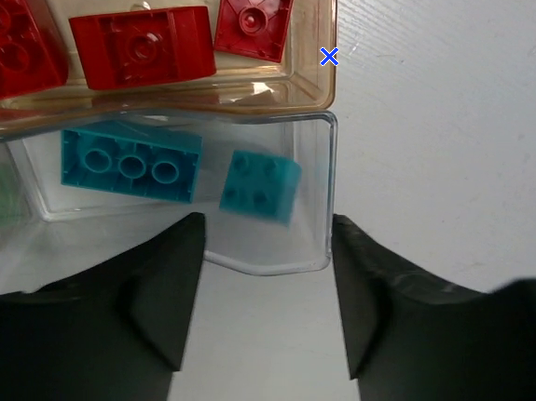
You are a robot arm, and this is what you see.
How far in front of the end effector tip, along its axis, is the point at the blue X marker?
approximately 43 millimetres
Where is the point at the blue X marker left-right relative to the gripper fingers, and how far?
right: 24 millimetres
